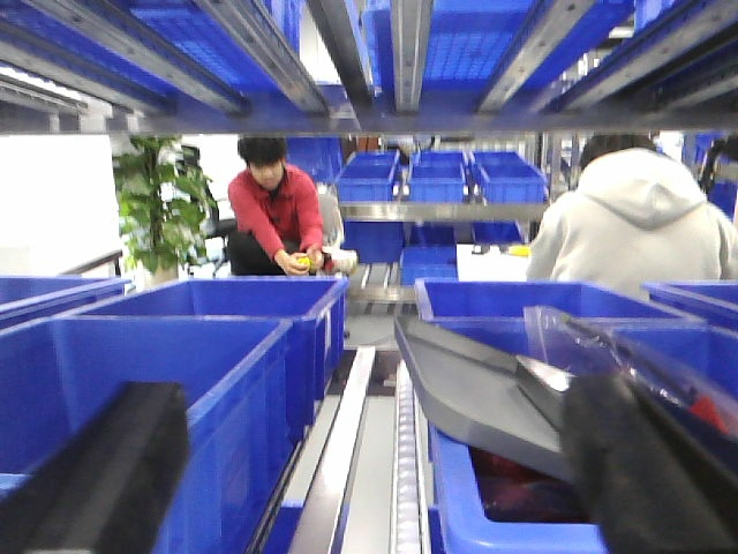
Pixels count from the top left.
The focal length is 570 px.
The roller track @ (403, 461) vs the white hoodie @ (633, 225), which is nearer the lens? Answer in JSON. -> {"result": "roller track"}
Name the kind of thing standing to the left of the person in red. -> a leafy green plant
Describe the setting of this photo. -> an indoor storage or warehouse-like area with shelving
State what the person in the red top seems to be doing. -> leaning forward and handling a small yellow object
